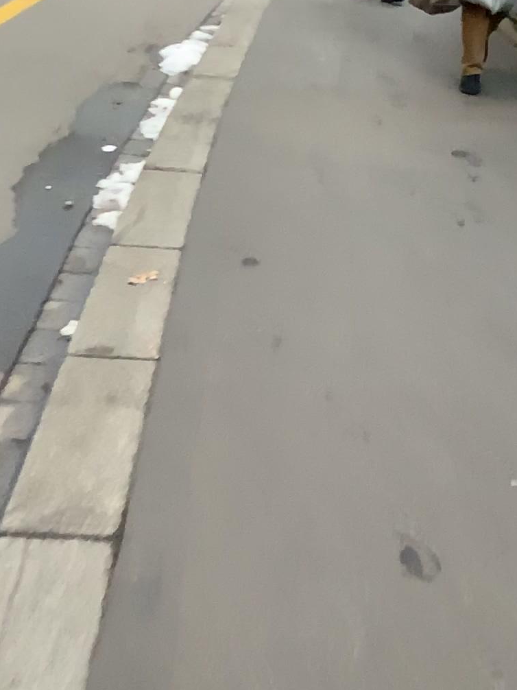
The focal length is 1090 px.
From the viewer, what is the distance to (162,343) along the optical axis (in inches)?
117

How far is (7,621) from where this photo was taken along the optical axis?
77.0 inches

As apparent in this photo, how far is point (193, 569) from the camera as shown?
6.83 feet

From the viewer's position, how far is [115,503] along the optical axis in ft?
7.49

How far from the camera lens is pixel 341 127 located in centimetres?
492

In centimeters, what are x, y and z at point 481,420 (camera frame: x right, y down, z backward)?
(55, 19, -264)

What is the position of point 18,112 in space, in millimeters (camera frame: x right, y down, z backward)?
(-1095, -1057, -5124)

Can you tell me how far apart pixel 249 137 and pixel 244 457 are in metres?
2.55

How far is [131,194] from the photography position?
13.5 ft

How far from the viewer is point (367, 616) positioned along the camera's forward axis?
6.48 ft

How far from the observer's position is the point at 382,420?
8.59 feet

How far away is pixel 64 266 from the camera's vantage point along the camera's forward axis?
142 inches

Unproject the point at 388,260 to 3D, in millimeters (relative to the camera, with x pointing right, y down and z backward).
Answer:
(424, -271, -3560)
